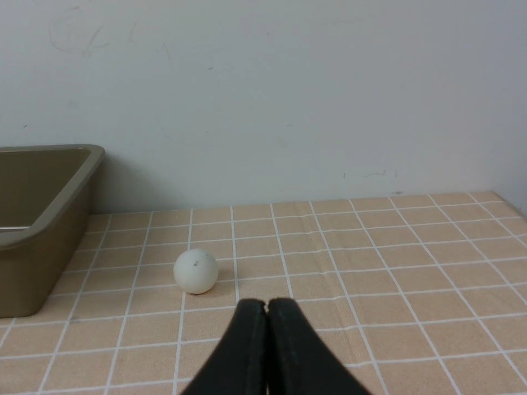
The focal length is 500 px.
Input: Jaw opening for the ball near 197,265? Give it in centimeters. Roughly is fine. Digits only.
Output: 4
Input: How much distance separates the camera from the ball near 197,265? Give it in centimeters. Roughly is fine. Digits only.
Output: 42
